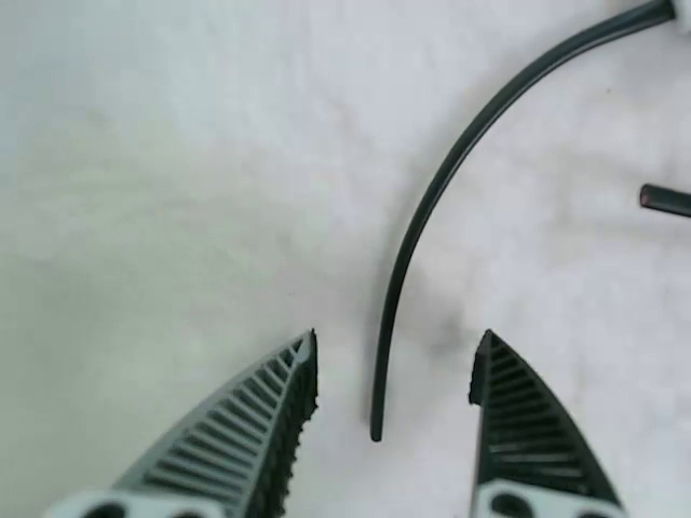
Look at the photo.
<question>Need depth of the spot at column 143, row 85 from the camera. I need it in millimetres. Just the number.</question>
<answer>117</answer>
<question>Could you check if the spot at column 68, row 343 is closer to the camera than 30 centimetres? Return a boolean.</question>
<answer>true</answer>
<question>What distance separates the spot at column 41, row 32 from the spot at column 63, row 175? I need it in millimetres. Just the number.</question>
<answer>34</answer>
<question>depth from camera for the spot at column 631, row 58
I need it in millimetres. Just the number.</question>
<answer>110</answer>
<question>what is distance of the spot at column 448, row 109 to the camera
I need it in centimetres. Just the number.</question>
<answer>11.5</answer>
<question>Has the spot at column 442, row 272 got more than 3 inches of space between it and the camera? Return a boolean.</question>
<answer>true</answer>
